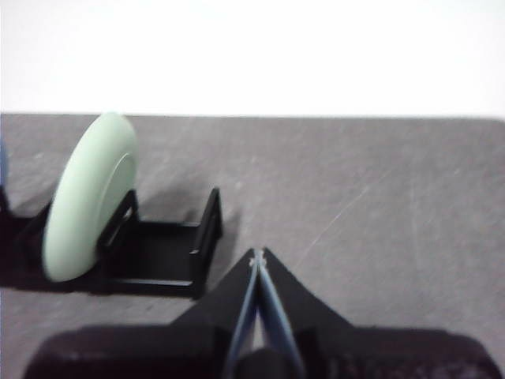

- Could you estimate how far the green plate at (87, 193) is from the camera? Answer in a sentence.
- The estimated depth of the green plate at (87, 193) from the camera is 33.9 cm.
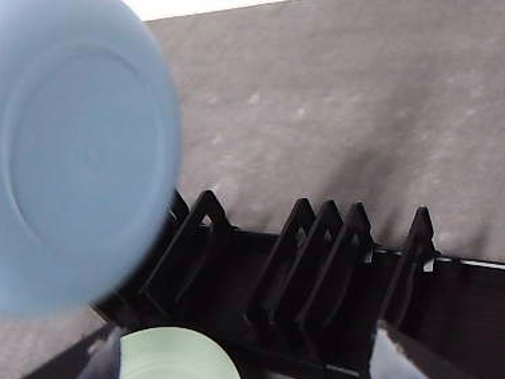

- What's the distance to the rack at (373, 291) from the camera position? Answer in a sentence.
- The rack at (373, 291) appears at a camera distance of 44.5 cm.
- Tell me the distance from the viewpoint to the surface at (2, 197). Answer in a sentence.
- Looking through the camera, the surface at (2, 197) is about 26.0 cm away.
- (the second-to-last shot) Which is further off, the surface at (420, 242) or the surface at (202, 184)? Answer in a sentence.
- Between the surface at (420, 242) and the surface at (202, 184), the object deeper in the scene is the surface at (202, 184).
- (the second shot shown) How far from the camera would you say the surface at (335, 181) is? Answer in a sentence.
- The surface at (335, 181) lies at roughly 57.0 cm from the camera.
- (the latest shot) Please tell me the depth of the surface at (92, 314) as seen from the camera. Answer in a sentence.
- The camera depth at the surface at (92, 314) is 58.5 cm.
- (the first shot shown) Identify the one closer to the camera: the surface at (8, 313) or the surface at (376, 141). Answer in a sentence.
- Depth-wise, of the surface at (8, 313) and the surface at (376, 141), the nearer is the surface at (8, 313).
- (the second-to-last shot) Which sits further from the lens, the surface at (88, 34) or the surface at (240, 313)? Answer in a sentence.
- In terms of distance to the camera, between the surface at (240, 313) and the surface at (88, 34) the larger belongs to the surface at (88, 34).
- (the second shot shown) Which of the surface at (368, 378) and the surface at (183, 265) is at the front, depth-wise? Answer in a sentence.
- Of the surface at (368, 378) and the surface at (183, 265), the camera is closer to the surface at (368, 378).
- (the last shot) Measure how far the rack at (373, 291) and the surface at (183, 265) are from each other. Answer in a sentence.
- Taking depth into account, the rack at (373, 291) and the surface at (183, 265) are 17.0 cm apart.
